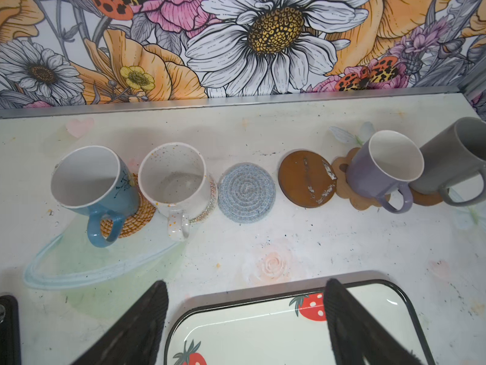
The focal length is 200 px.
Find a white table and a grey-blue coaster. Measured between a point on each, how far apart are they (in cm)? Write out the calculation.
White table: at (310, 240), depth ≈ 35.0 cm
Grey-blue coaster: at (246, 192), depth ≈ 37.3 cm
Gap across the image ≈ 13.3 cm
Depth gap = 37.3 − 35.0 = 2.3 cm
Total distance = √(gap across the image² + depth gap²) = √(13.3² + 2.3²) = 13.5 cm
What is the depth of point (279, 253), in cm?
33.9
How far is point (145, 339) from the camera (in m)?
0.077
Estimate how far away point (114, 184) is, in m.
0.251
